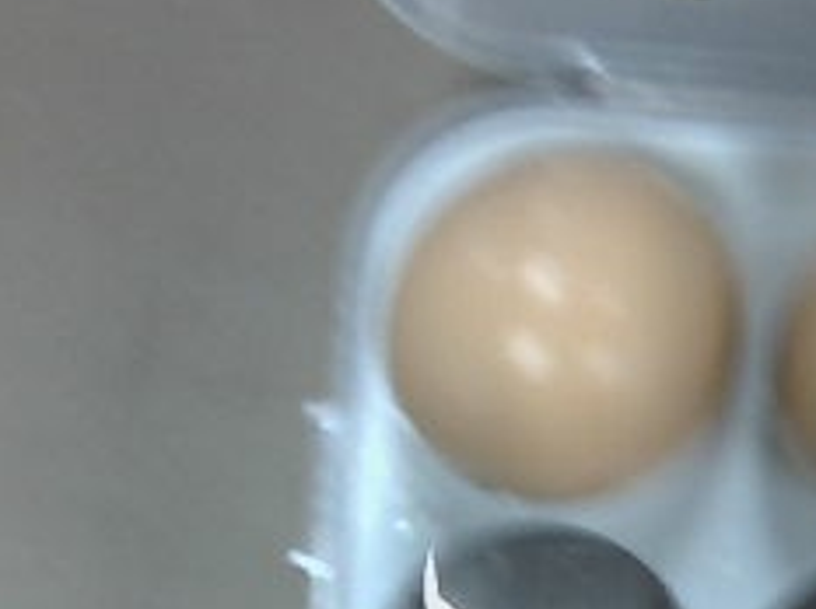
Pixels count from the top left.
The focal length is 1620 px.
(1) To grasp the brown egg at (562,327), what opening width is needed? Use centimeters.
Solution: That'd be about 4.0 cm.
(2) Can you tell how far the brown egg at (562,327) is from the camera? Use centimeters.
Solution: Around 17.4 cm.
